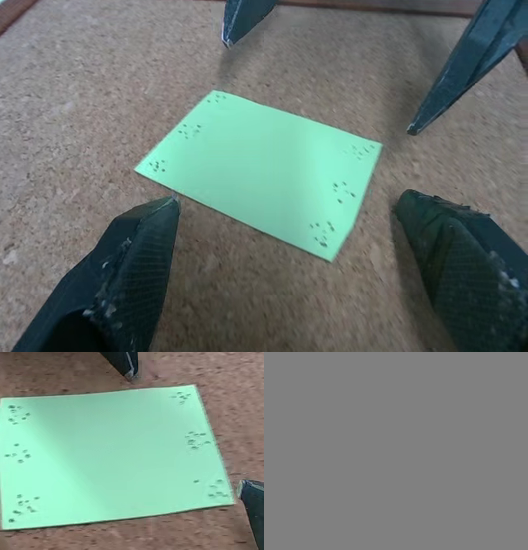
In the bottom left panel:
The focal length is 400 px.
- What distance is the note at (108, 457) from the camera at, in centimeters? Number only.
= 13.2
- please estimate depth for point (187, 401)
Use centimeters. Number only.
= 15.2
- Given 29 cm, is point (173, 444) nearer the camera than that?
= yes
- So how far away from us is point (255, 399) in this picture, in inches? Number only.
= 6.3
